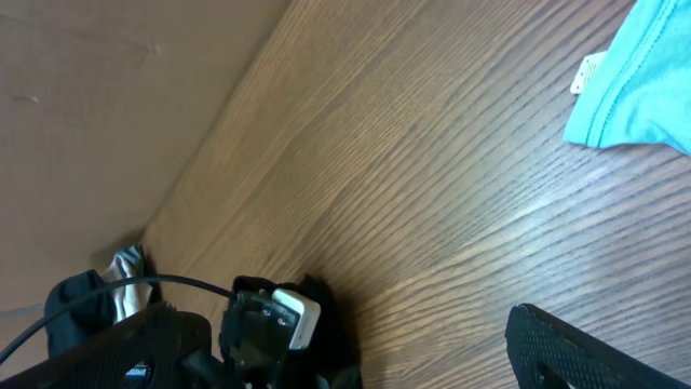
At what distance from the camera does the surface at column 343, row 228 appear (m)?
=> 0.393 meters
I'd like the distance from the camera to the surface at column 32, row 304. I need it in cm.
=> 84.1 centimeters
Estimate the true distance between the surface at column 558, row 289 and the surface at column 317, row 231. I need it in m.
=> 0.252 meters
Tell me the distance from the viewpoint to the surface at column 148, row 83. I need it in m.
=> 0.461 meters
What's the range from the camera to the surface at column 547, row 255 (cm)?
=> 26.0 centimeters
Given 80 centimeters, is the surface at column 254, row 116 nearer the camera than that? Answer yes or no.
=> yes
